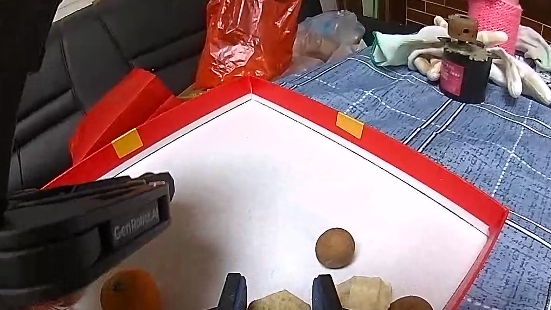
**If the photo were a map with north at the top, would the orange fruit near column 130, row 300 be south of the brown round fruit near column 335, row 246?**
Yes

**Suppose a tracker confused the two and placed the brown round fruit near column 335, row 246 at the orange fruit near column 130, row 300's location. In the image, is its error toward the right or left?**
Left

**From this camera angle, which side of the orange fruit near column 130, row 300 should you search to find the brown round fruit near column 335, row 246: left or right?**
Right

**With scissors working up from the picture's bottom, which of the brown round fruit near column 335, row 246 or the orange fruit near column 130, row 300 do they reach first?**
The orange fruit

